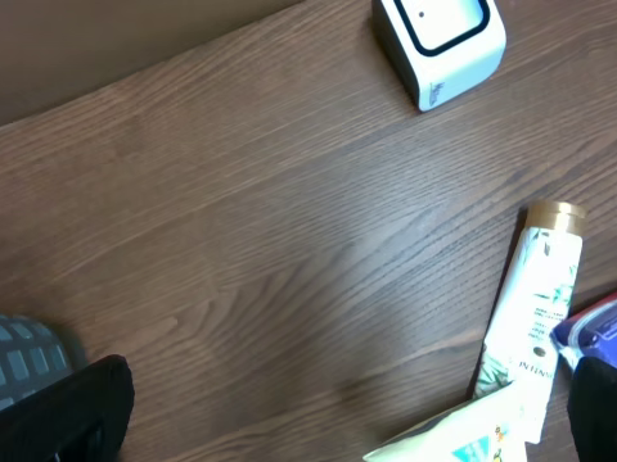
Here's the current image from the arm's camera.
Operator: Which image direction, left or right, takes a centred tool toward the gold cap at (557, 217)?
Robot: Right.
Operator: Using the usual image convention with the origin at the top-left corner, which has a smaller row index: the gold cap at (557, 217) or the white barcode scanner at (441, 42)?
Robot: The white barcode scanner.
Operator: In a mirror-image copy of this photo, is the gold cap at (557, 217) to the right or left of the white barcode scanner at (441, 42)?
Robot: Left.
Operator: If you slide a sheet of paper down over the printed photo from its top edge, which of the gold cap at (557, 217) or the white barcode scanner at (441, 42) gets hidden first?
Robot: The white barcode scanner.
